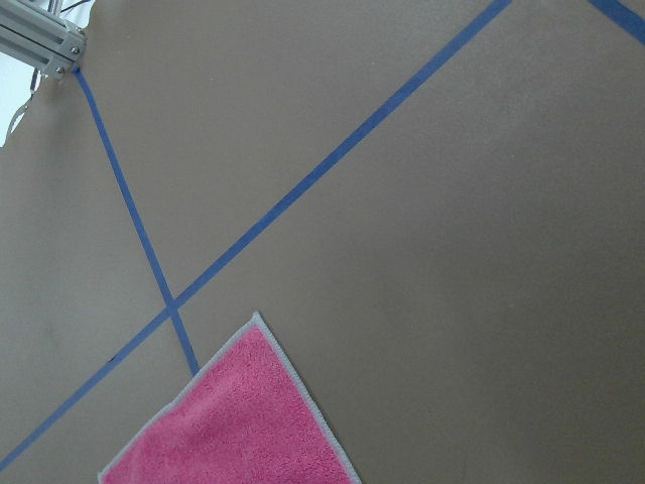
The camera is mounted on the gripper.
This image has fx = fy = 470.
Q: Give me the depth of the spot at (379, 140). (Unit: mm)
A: 342 millimetres
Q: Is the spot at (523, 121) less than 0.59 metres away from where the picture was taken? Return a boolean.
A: True
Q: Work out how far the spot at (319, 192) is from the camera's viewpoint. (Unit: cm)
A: 36.2 centimetres
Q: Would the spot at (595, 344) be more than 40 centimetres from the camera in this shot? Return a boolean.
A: False
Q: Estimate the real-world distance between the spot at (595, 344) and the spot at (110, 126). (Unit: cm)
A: 51.1 centimetres
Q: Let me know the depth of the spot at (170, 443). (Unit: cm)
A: 39.4 centimetres
